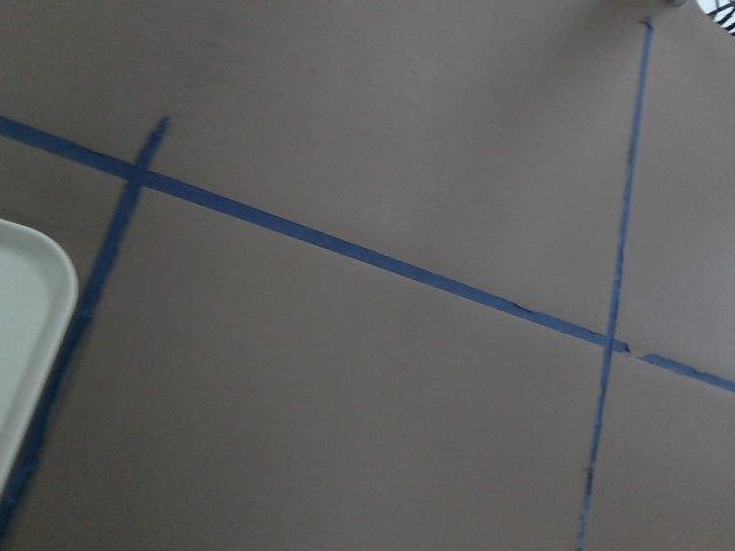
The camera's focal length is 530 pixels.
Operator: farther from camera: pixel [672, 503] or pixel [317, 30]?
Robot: pixel [672, 503]
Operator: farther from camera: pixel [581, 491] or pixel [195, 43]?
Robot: pixel [581, 491]
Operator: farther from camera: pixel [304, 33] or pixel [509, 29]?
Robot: pixel [509, 29]
